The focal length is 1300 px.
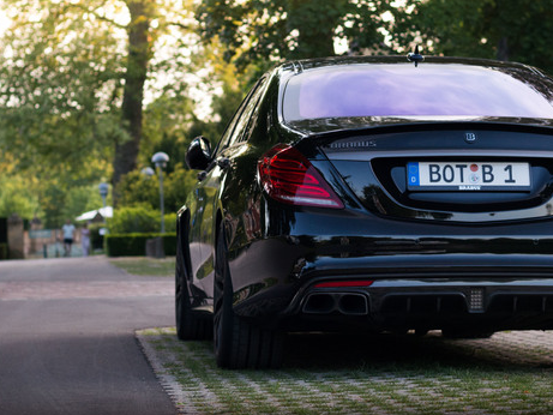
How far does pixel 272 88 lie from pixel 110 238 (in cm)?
3741

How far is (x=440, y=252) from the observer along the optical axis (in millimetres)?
5893

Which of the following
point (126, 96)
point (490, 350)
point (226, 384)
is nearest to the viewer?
point (226, 384)

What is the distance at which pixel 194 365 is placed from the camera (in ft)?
24.4

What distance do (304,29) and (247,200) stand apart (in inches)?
663

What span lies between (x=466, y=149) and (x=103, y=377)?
244 centimetres

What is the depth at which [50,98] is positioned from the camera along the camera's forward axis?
4252 cm

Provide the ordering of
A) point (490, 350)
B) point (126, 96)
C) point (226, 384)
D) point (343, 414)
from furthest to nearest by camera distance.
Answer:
1. point (126, 96)
2. point (490, 350)
3. point (226, 384)
4. point (343, 414)

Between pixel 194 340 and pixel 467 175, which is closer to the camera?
pixel 467 175

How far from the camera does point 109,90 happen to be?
44.7m

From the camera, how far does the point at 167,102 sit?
43.1 metres

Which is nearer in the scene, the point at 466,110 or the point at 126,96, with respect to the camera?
the point at 466,110

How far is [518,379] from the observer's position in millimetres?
6287

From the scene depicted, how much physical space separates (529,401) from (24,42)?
39.1 metres

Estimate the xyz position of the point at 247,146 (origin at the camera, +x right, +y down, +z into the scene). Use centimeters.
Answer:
(-15, -32, 681)

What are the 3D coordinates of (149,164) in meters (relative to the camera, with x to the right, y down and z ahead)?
(-7.47, -2.50, 76.80)

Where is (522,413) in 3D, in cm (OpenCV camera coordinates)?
(97, 81, 514)

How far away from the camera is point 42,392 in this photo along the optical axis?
253 inches

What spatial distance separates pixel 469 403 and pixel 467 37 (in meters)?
20.3

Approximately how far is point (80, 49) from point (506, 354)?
120 ft

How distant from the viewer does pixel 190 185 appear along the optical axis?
46673 millimetres

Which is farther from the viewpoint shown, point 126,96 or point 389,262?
point 126,96

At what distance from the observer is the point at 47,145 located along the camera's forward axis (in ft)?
149
